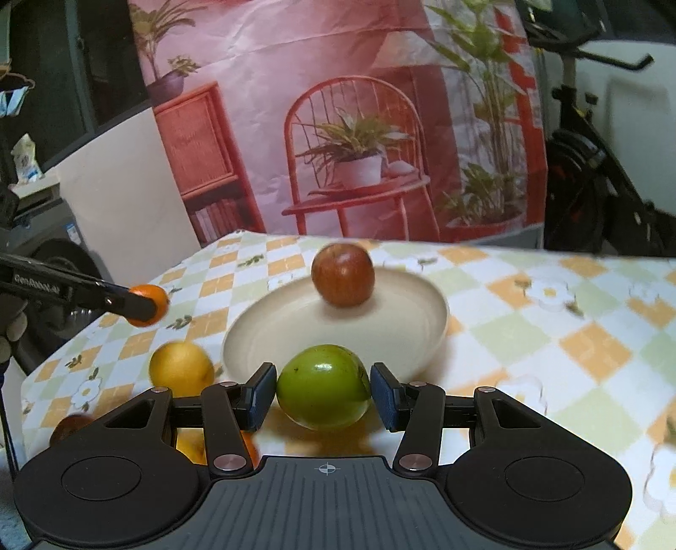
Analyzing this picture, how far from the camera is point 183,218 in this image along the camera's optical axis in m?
1.153

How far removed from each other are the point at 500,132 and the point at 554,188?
0.353m

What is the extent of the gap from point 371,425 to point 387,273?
0.169 m

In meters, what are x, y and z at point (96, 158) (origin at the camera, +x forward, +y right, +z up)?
(0.973, -0.947, 0.576)

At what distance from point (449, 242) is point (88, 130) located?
1.611 meters

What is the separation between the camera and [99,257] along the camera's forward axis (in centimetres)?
116.6

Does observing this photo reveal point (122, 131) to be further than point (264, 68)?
Yes

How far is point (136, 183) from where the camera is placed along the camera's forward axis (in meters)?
1.059

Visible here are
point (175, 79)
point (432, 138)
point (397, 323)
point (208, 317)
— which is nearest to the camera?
point (397, 323)

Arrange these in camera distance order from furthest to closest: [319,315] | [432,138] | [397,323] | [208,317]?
[432,138], [208,317], [319,315], [397,323]

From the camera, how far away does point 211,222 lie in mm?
886

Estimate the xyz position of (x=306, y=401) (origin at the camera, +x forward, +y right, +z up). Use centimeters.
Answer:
(12.7, -0.7, -4.4)

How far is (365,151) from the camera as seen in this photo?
844mm

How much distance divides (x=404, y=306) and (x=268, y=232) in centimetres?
71.1

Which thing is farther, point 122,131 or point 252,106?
point 122,131

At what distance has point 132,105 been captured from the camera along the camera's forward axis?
101.3 centimetres

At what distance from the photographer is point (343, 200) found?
910 millimetres

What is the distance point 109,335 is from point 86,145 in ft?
3.585

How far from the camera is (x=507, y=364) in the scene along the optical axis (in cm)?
20.5

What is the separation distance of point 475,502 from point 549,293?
295 millimetres

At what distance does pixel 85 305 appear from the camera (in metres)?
0.168

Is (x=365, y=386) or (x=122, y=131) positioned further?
(x=122, y=131)

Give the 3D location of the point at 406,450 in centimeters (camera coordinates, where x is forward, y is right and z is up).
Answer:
(6.2, 1.8, -3.4)
